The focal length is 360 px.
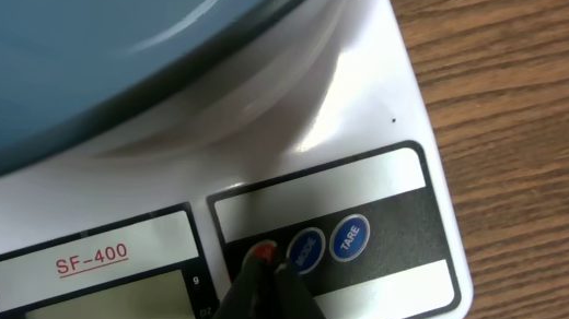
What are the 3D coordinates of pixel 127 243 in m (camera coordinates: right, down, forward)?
(-0.048, 0.026, 0.109)

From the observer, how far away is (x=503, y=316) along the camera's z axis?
5.06 inches

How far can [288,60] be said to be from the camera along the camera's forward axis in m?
0.108

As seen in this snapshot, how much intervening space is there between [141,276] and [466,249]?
112 mm

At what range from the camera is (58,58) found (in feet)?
0.327

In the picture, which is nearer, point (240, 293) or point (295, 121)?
point (240, 293)

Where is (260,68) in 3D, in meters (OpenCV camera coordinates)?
(-0.007, -0.028, 0.107)

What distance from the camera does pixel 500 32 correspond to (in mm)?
135

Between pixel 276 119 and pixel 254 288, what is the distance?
2.07 inches

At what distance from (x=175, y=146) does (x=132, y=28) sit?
37 millimetres

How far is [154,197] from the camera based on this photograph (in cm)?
10.8

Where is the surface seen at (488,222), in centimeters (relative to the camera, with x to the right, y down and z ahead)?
(7.4, 2.3, 13.1)

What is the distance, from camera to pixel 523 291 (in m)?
0.129

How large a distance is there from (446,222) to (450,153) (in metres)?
0.031

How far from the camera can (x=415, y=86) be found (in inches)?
4.41

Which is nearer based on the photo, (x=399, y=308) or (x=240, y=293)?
(x=240, y=293)

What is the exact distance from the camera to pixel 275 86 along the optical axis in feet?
0.355

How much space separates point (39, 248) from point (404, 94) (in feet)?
0.403

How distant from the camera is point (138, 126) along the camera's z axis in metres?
0.107

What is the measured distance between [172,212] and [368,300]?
0.220 feet

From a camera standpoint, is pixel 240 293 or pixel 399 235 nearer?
pixel 240 293
